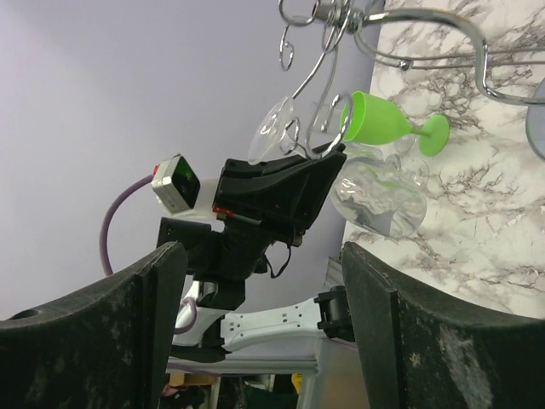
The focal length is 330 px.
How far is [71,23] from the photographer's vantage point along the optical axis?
70.8 cm

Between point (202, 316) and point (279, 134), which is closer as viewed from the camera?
point (279, 134)

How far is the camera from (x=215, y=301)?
44.6 cm

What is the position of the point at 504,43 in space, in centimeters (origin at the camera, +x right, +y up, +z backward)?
(33.6, 23.9, -48.3)

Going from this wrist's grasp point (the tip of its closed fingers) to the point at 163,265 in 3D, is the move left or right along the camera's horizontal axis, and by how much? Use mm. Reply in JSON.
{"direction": "left", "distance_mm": 34}

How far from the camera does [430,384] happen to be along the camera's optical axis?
0.065 m

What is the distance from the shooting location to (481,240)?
47.6 centimetres

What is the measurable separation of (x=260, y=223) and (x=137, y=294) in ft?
0.771

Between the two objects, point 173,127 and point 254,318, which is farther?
point 173,127

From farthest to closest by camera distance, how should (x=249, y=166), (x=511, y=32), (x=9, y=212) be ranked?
(x=9, y=212)
(x=511, y=32)
(x=249, y=166)

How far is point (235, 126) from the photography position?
81.9 cm

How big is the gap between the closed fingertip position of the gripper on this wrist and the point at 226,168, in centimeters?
20.2

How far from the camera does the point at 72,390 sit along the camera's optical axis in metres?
0.068

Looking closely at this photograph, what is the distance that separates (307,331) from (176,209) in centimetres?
37.3

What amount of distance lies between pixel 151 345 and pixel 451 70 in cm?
65.0

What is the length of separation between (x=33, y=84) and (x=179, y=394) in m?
2.255

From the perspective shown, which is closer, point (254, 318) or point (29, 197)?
point (254, 318)

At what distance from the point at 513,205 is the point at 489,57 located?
0.237m

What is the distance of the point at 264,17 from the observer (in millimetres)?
809

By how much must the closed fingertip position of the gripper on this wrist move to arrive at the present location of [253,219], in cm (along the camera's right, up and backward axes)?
(-1.5, 0.7, -17.8)

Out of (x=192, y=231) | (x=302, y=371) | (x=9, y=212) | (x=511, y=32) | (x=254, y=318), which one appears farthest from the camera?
(x=302, y=371)

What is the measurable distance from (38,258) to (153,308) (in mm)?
802

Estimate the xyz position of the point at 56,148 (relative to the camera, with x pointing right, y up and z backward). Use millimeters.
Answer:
(-480, 128, -725)

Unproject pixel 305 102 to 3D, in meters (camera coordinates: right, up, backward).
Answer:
(0.077, 0.268, -0.858)

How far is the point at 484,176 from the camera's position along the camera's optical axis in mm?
486

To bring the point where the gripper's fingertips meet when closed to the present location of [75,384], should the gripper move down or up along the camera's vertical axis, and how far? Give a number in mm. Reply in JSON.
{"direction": "down", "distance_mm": 17}

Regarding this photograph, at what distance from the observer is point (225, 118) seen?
81.0cm
